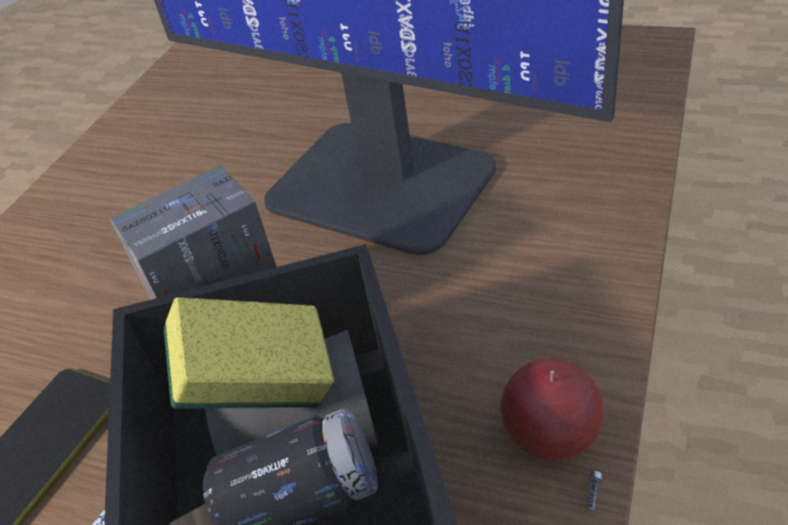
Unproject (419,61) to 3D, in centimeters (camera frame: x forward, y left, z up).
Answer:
(70.3, -2.3, 18.3)

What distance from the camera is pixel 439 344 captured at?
2.230ft

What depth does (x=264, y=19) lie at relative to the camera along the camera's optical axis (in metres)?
0.764

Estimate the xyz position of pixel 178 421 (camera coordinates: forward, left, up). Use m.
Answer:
(0.652, 0.182, -0.134)

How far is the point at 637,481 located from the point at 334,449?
44.86 inches

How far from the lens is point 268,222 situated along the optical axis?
0.832 meters

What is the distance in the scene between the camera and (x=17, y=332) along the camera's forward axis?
759mm

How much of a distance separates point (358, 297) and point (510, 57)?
23.9cm

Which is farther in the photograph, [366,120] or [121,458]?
[366,120]

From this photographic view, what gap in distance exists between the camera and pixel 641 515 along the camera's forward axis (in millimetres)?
1400

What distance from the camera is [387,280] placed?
746 millimetres

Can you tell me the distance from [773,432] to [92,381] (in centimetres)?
129.5

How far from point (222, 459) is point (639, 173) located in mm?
537

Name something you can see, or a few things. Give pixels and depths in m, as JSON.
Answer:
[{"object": "jar", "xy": [292, 474], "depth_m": 0.462}, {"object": "sponge", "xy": [245, 355], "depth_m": 0.511}]

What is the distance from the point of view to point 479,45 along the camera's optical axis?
0.659m

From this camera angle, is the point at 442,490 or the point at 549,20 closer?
the point at 442,490

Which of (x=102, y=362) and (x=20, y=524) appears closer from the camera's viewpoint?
(x=20, y=524)

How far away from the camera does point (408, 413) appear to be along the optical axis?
48.7cm
